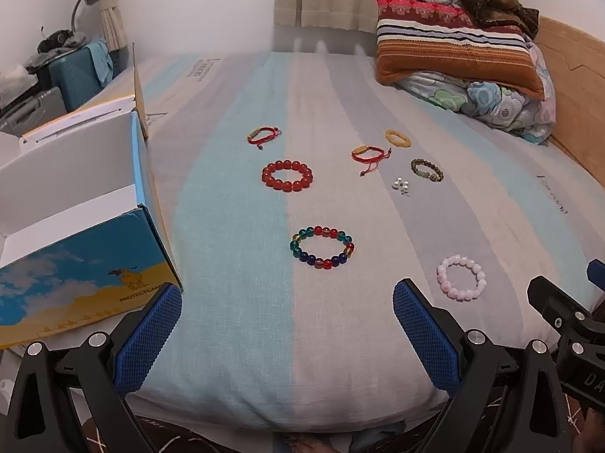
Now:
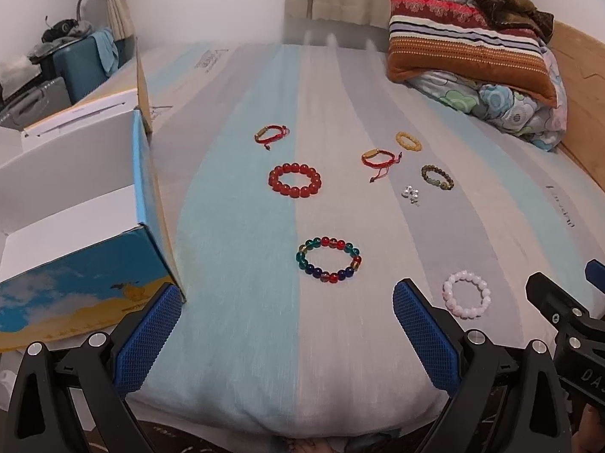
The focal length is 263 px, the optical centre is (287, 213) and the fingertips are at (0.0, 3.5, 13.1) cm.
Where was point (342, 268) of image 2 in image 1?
[335, 255]
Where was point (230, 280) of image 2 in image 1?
[224, 271]
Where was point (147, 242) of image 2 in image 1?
[145, 225]
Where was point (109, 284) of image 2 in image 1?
[107, 270]
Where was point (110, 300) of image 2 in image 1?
[108, 288]
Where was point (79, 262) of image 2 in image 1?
[77, 246]
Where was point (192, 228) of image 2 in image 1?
[186, 223]
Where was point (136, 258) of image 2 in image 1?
[134, 243]
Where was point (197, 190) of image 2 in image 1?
[192, 188]
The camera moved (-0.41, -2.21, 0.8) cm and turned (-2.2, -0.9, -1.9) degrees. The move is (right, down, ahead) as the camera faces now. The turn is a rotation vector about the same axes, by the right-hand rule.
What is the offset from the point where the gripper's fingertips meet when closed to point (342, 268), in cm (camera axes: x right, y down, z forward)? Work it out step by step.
Same point in image 1: (335, 255)
Lens distortion: small
With the camera's turn undone = (335, 255) rotated by (2.2, 0.9, 1.9) degrees = (338, 246)
Parallax in y = 246 − 268 = -22 px
Pixels from centre = 246 − 213 = 33 px
Depth = (focal length × move down − pixels from centre × move ahead) / parallax = (263 × (-2.21) − 33 × 0.8) / (-22) = (-581.23 − 26.4) / (-22) = -607.63 / (-22) = 27.6 cm
Right of the camera ≈ 5.9 cm
Down from the camera ≈ 5.9 cm
Offset = (right, down, depth) − fingertips = (5.9, 5.9, 27.6) − (0.0, 3.5, 13.1) = (5.9, 2.4, 14.5) cm
Between the fingers? no
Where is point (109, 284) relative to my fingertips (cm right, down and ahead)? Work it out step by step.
Same point in image 1: (107, 270)
Lens distortion: too large to triangulate
Estimated depth ≈ 17.4 cm
Right of the camera ≈ -14.6 cm
Down from the camera ≈ 5.8 cm
Offset = (right, down, depth) − fingertips = (-14.6, 5.8, 17.4) − (0.0, 3.5, 13.1) = (-14.6, 2.3, 4.3) cm
Between the fingers? no
